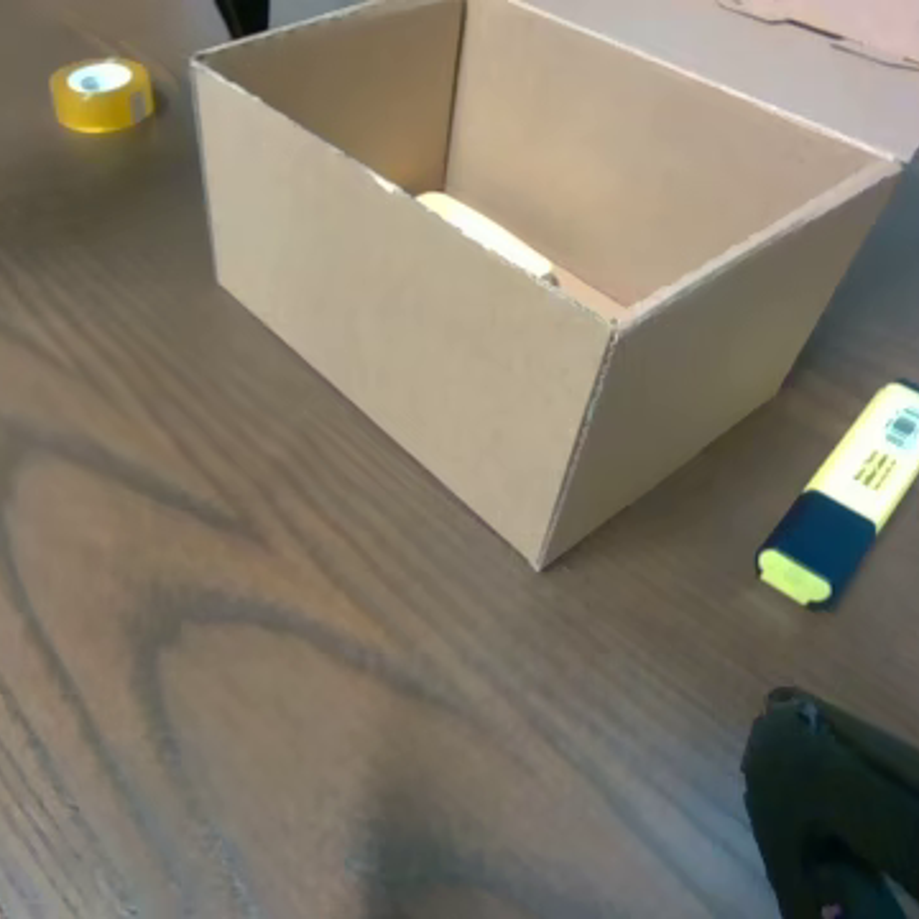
### To get farther from the yellow tape roll, which way should the gripper slide sideways in the camera's view, left or right?
[A] right
[B] left
A

### From the camera's view, if the gripper moved a little leftward, would the space between it and the yellow tape roll get larger or smaller?
[A] larger
[B] smaller
B

### From the camera's perspective, if the gripper moves sideways to knock the lid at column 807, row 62 aside, is the gripper side closest to the lid its left or right?
[A] left
[B] right
B

### Which way should a virtual pan shift the view, right or left, so that the lid drifts toward the centre?
[A] right
[B] left
A

